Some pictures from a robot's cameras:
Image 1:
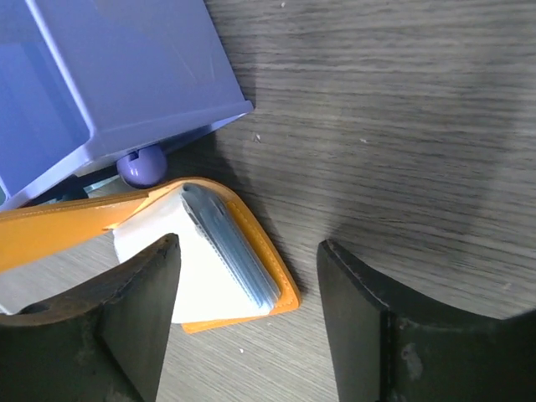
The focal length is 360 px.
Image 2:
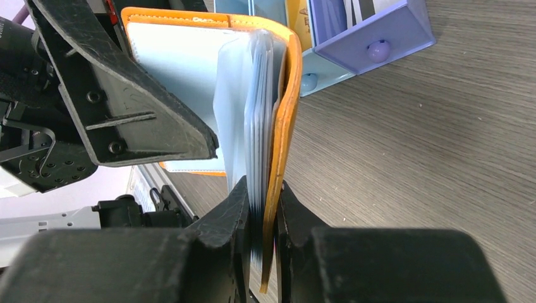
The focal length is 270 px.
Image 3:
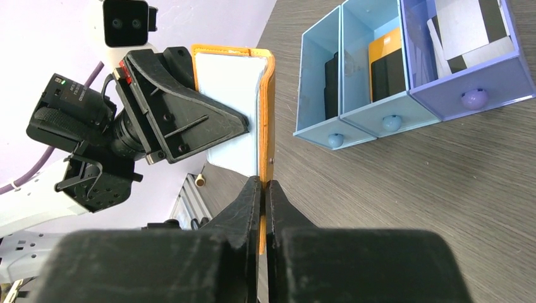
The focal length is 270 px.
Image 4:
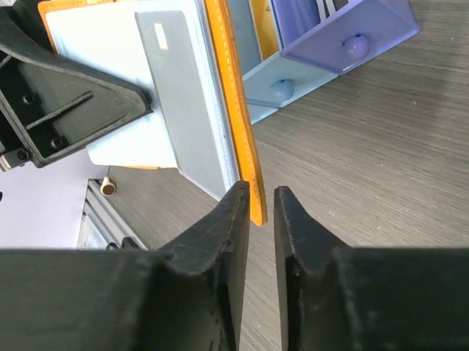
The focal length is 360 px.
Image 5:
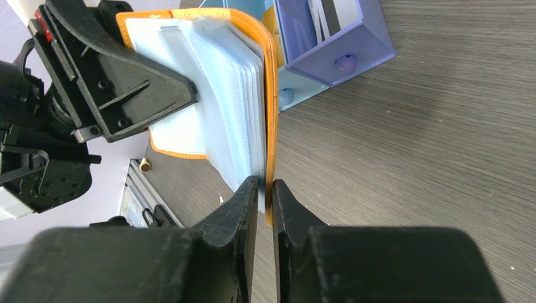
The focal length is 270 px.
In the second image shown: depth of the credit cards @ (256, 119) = 3.5 inches
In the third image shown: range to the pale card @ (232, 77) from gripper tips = 3.4 inches
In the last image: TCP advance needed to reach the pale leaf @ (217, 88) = 1.4 inches
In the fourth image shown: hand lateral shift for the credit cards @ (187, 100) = 1.4 inches to the left
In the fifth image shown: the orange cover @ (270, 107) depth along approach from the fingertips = 0.8 inches
